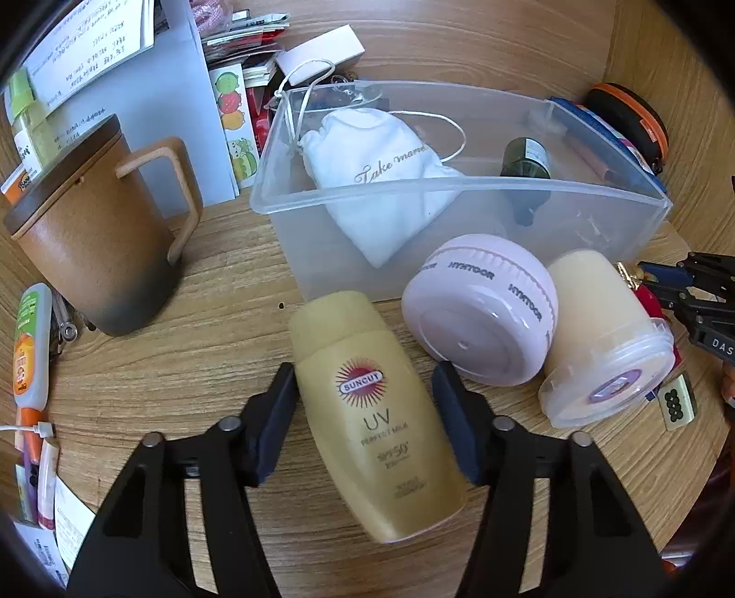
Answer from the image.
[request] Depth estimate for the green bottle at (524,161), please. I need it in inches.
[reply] Looks like 6.3 in.
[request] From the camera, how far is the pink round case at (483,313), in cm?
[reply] That's 7.9 cm.
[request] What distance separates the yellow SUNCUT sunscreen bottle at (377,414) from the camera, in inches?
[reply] 3.4 in, roughly.
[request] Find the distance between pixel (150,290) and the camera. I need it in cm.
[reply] 12.9 cm from the camera.
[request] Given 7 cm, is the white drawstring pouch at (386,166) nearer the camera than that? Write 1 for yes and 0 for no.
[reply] 0
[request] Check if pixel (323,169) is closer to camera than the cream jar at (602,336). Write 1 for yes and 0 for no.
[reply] 0
